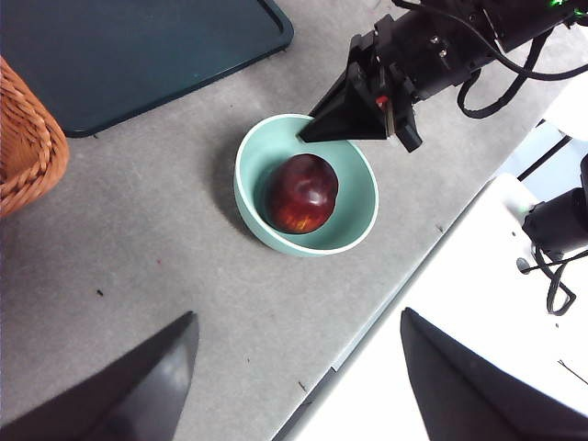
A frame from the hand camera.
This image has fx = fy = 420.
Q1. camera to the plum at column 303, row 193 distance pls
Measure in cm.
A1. 31.5

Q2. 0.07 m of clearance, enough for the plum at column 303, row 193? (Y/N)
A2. Y.

